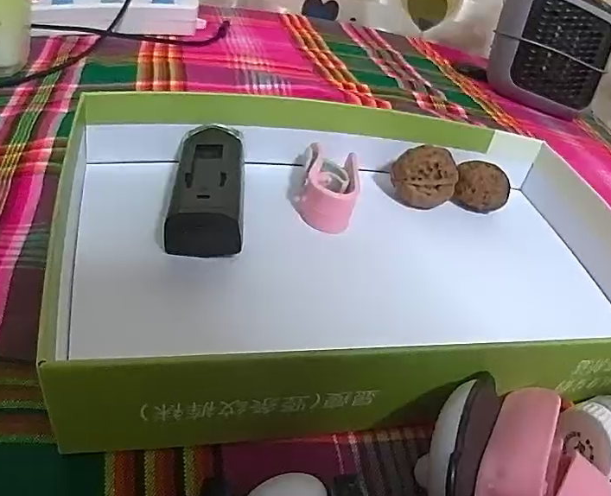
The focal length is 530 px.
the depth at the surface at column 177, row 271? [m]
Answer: 0.177 metres
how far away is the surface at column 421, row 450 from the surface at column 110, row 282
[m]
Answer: 0.111 metres
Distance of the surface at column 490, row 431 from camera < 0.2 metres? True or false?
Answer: true
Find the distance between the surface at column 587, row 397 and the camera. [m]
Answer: 0.170 metres
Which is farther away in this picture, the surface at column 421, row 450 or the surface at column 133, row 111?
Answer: the surface at column 133, row 111
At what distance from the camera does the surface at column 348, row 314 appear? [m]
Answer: 0.180 metres
